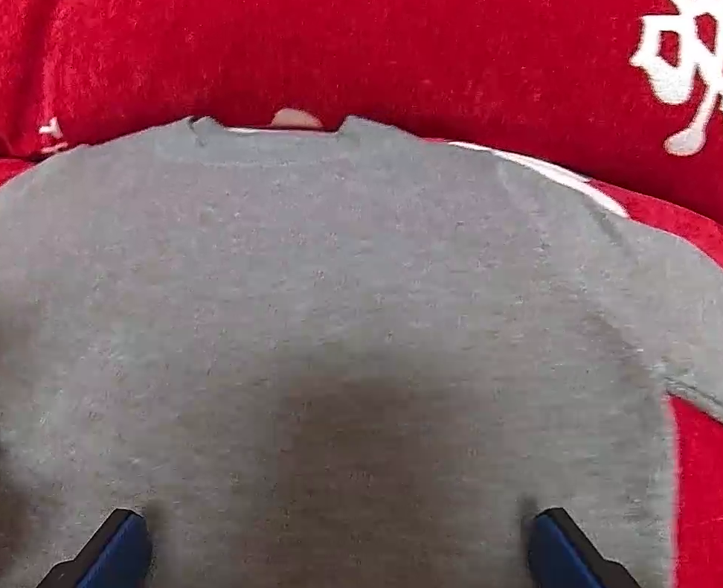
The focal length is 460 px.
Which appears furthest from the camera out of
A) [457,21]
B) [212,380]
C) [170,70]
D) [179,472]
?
[170,70]

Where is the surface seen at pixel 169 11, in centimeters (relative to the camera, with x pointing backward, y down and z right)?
(-28.1, -22.5, -13.9)

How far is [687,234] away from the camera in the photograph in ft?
0.951

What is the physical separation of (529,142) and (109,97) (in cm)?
34.8

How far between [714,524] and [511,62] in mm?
291

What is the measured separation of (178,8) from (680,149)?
1.281 ft

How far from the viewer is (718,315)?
19.1cm

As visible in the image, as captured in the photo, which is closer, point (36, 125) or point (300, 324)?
point (300, 324)

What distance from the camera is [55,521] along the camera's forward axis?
0.099m

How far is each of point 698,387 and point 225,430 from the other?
18.1 centimetres

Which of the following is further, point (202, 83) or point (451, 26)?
point (202, 83)

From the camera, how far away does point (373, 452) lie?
4.86 inches

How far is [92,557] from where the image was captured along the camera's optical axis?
7.3 centimetres

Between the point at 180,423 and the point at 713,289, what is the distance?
0.275 m

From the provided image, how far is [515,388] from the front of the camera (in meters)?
0.141

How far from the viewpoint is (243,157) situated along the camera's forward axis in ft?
0.954

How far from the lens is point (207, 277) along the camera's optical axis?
182 mm

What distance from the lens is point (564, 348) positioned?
0.155 meters

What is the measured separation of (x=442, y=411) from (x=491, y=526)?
0.126ft

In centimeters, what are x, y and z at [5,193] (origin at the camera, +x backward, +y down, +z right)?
(-28.1, -9.7, -27.9)

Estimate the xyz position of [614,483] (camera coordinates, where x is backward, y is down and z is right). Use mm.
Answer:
(-113, 52, 77)

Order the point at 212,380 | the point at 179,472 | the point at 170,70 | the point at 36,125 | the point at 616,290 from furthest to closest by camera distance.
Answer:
the point at 36,125 → the point at 170,70 → the point at 616,290 → the point at 212,380 → the point at 179,472

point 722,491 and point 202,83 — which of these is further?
point 202,83
